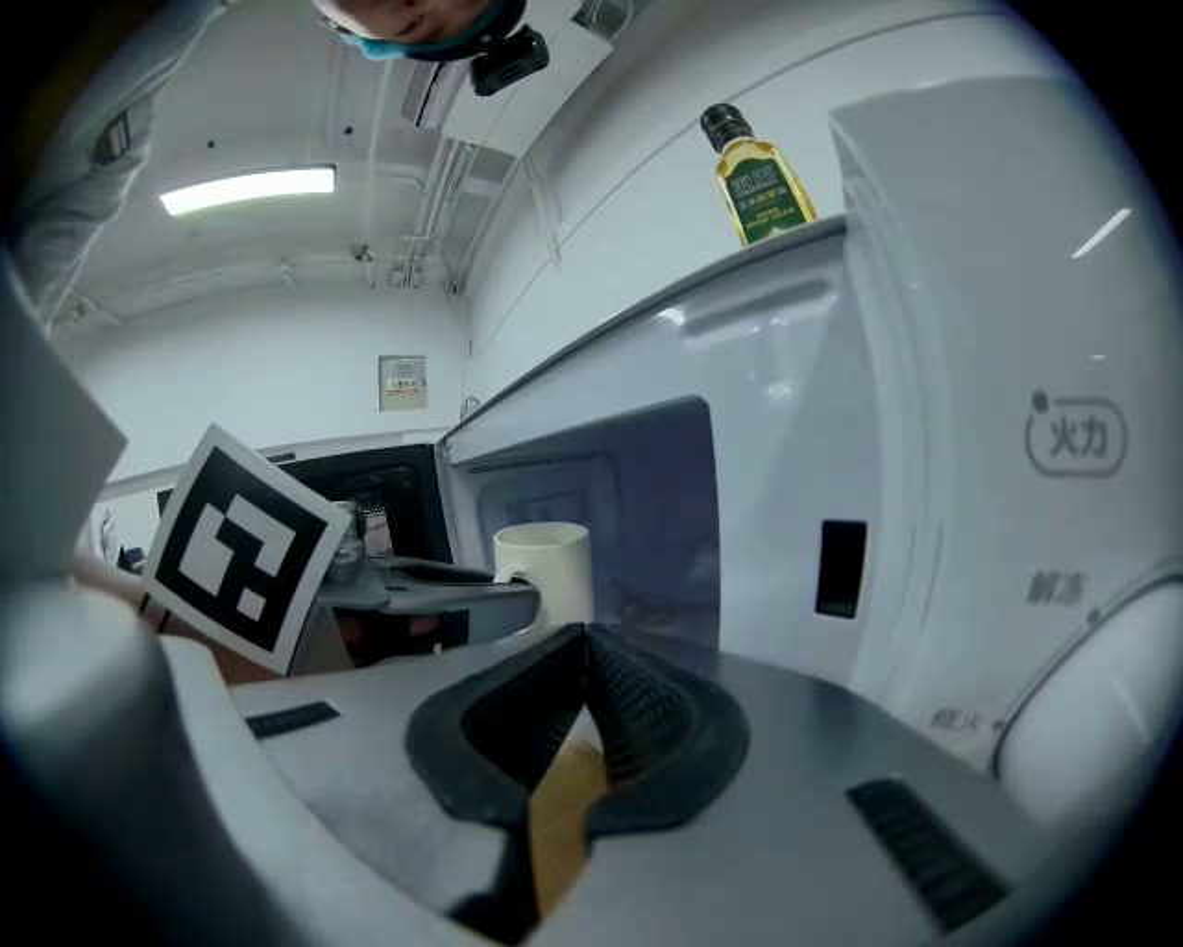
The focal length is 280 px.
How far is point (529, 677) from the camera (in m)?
0.07
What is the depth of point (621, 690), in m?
0.08
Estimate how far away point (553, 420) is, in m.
0.12
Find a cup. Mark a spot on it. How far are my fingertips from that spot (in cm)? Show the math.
Where the fingertips would meet: pixel (573, 615), depth ≈ 10.7 cm
Cup: pixel (548, 553), depth ≈ 18.8 cm
Forward = object depth - fingertip depth = 18.8 - 10.7 = 8.1 cm
Right of the fingertips ≈ -2.2 cm
Down from the fingertips ≈ -0.5 cm
Total distance = √(forward² + right² + down²) = √(8.1² + (-2.2)² + (-0.5)²) = 8.4 cm
